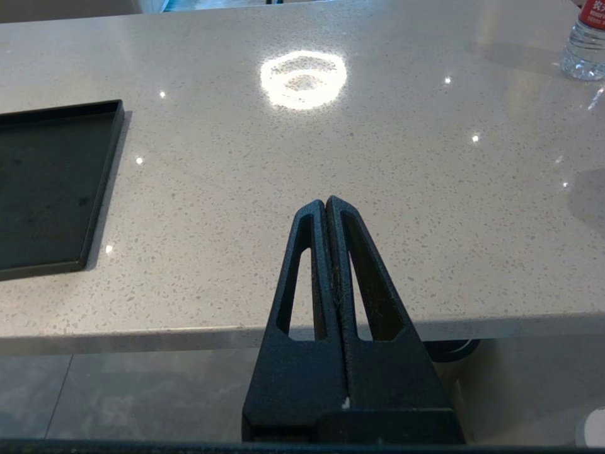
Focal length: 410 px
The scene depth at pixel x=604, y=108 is 0.45 metres.
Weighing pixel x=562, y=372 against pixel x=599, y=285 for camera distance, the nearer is pixel x=599, y=285.
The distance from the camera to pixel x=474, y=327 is 0.30 metres.
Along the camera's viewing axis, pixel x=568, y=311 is 0.30 metres out.
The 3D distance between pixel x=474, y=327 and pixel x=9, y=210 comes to 0.43 metres.
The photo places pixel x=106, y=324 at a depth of 0.30 metres.
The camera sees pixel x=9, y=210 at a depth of 0.38 metres.
